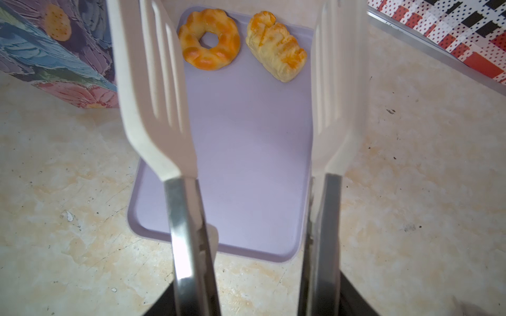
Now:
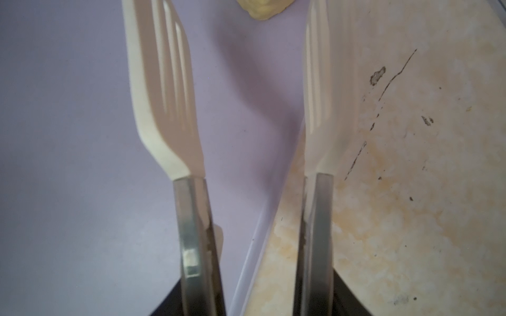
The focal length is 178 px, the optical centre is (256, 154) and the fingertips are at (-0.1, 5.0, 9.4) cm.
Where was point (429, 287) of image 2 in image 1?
[429, 218]
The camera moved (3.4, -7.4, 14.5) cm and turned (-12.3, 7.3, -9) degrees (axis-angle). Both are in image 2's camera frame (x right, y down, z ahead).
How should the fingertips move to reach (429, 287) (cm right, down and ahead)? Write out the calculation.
Match in image 1: (429, 218)
Lens distortion: small
Without the rotation = (429, 218) rotated by (12.3, -7.3, 9) degrees = (374, 194)
Parallax in y = 194 − 287 = -93 px
Pixels from centre = 194 − 154 = 40 px
Depth = (focal length × move down − pixels from centre × move ahead) ÷ parallax = (178 × (-7.4) − 40 × 14.5) ÷ (-93) = (-1317.2 − 580) ÷ (-93) = -1897.2 ÷ (-93) = 20.4 cm
Right of the camera ≈ 20.0 cm
Down from the camera ≈ 14.4 cm
From the fingertips = (right, down, depth) − fingertips = (20.0, 14.4, 20.4) − (-0.1, 5.0, 9.4) = (20.1, 9.4, 11.0) cm
Would the fingertips close on that exact spot? no
